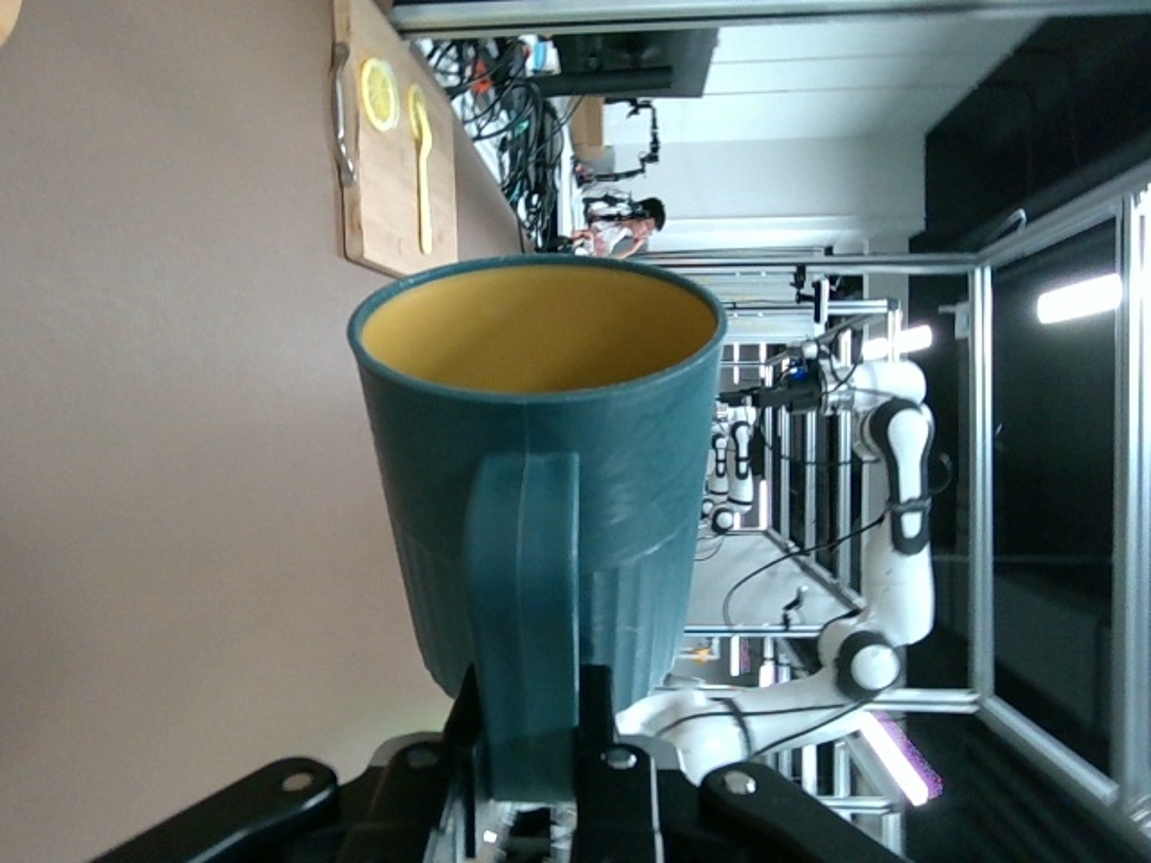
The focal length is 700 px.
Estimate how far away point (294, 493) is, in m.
0.517
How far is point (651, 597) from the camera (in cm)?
15.1
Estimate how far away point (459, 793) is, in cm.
11.8
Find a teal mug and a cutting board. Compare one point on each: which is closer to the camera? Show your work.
Teal mug: at (549, 585), depth ≈ 10.8 cm
Cutting board: at (378, 160), depth ≈ 64.1 cm
Comparison: 10.8 < 64.1
Answer: teal mug
